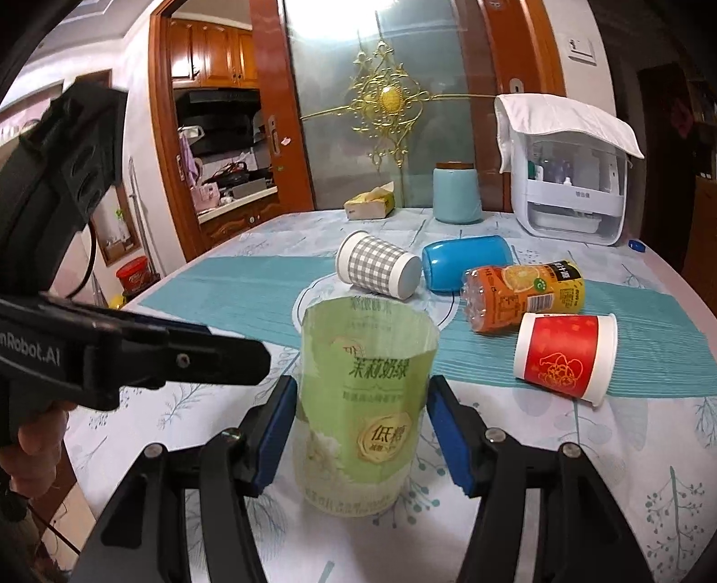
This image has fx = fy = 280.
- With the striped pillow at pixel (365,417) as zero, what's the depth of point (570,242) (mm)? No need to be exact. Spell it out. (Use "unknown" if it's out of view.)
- unknown
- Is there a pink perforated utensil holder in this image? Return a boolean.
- false
- Compared with the green milk-tea cup, is point (449,246) farther from the camera? Return a boolean. (Use "unknown" if it's out of view.)
- true
